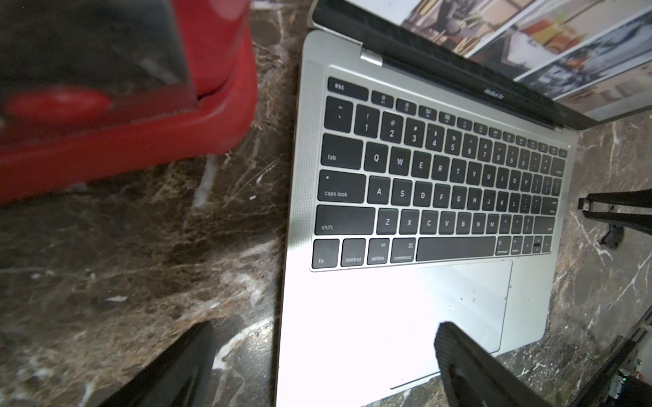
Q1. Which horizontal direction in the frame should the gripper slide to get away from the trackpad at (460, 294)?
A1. Left

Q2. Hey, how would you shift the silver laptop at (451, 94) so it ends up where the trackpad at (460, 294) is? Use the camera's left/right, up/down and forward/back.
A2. 2.4 cm to the right, then 14.2 cm down, then 3.0 cm forward

